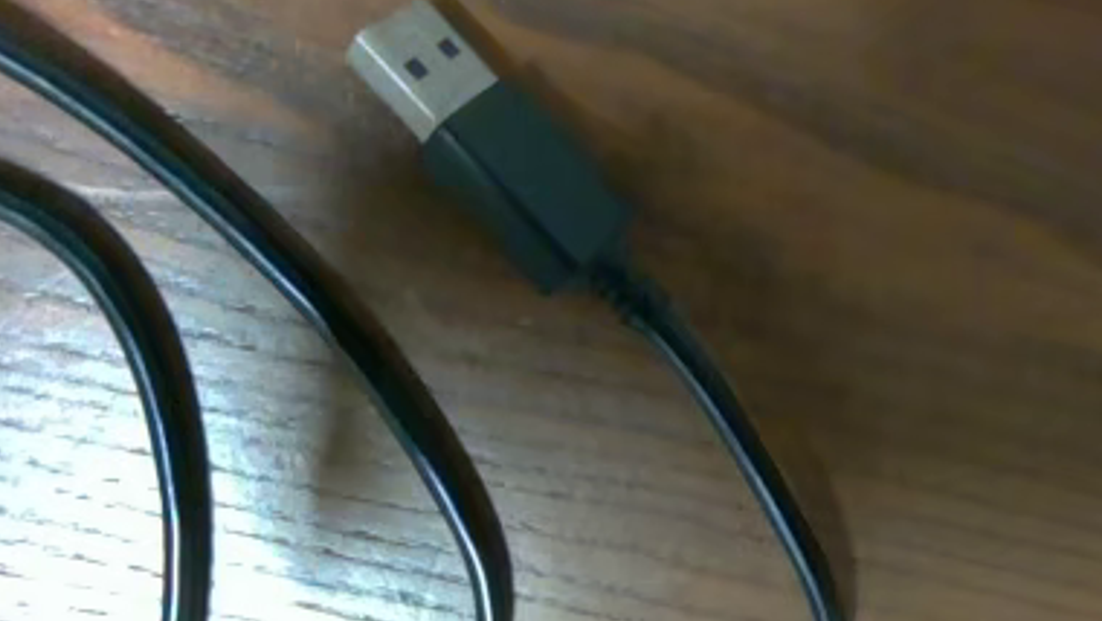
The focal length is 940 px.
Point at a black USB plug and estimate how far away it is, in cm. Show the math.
Location: (506, 158)
Endpoints: (447, 188), (535, 104)
Size in pixels = sqrt((535 - 447)^2 + (188 - 104)^2) = 122 px
Physical size: about 1.4 cm
Distance = focal length * physical size / size in pixels = 940 * 1.4 / 122 = 10.8 cm
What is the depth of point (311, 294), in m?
0.113
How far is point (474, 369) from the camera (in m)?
0.118
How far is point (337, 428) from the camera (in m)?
0.118
